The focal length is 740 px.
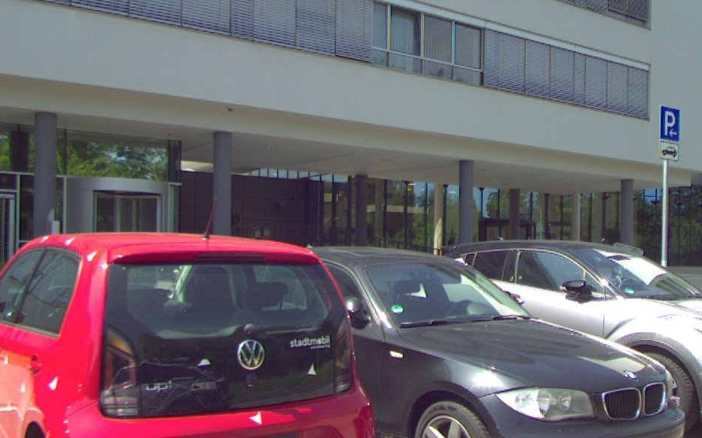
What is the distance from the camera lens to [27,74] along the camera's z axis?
50.4ft

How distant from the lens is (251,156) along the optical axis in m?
23.6

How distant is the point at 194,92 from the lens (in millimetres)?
17247

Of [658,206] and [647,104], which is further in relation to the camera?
[658,206]

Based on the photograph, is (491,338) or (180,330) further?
(491,338)

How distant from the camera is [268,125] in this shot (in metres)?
19.1

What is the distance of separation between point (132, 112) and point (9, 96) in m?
2.57

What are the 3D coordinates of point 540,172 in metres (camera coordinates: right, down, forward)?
(7.00, -1.64, 27.40)

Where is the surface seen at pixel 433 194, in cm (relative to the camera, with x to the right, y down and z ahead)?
(400, -109, 3573)

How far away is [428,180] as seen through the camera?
1204 inches

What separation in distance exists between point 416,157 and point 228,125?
719 centimetres

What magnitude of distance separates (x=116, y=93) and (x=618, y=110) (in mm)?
17368

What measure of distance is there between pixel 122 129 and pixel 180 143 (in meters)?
2.47

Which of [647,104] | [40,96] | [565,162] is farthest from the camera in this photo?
[647,104]

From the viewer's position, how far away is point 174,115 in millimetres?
17709

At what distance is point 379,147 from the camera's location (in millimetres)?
21336

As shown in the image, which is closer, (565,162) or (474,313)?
(474,313)

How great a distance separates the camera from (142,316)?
325cm

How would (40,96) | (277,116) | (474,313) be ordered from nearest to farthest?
(474,313) → (40,96) → (277,116)

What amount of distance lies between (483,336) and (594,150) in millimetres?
22412

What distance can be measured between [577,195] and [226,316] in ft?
116

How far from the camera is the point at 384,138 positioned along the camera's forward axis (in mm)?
21209

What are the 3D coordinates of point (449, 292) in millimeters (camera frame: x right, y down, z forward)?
(843, 609, 6329)
